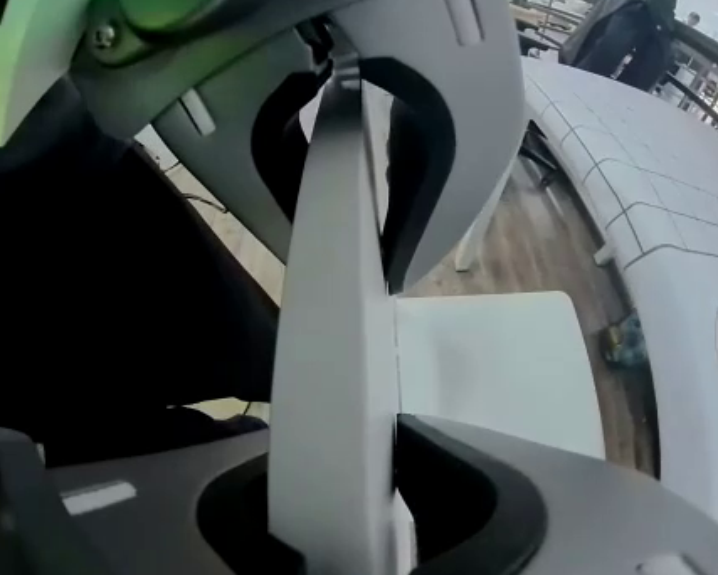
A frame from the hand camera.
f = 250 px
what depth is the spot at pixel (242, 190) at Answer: 71mm.
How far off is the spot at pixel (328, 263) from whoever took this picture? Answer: 64mm.
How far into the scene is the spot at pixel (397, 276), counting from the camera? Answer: 100mm.
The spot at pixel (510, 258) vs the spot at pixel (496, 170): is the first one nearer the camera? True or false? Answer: False.
